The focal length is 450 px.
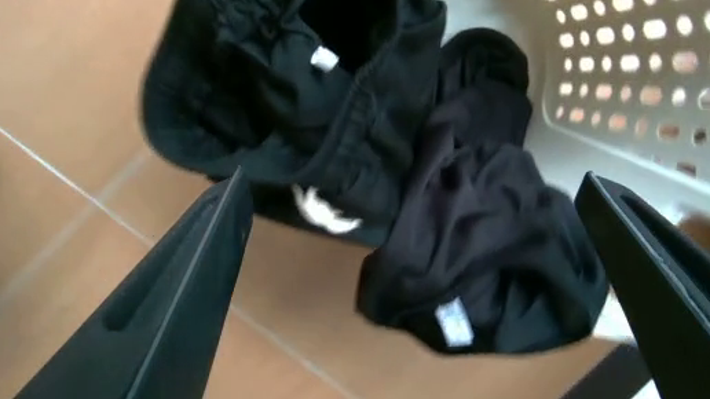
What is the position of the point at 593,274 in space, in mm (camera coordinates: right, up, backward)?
(184, -58, -330)

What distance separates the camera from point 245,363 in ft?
2.218

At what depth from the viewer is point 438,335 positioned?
348mm

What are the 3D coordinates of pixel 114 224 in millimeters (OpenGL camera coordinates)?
(-313, -34, -600)

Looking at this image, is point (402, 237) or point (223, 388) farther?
point (223, 388)

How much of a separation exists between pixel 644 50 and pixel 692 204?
0.180 metres

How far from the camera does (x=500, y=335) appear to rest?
0.338m

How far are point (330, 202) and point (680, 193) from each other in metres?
0.331

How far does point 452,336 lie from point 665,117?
0.324 metres

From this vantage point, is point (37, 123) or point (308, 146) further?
point (37, 123)

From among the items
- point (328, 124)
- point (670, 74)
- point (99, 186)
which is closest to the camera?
point (328, 124)

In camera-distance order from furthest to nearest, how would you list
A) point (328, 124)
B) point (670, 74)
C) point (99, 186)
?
point (99, 186) > point (670, 74) > point (328, 124)

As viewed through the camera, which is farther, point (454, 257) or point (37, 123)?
point (37, 123)

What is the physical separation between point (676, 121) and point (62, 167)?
70.3cm

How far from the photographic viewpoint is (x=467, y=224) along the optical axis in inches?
13.50

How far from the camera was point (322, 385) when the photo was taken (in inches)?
27.77

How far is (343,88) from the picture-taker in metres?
0.274

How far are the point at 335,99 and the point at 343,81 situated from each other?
0.012m

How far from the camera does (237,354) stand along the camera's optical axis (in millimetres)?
670

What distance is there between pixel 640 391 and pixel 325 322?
54.9 centimetres

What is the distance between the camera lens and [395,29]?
0.825ft

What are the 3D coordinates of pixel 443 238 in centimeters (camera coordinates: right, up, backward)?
(6.7, -3.0, -33.2)

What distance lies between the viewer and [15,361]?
0.622 meters
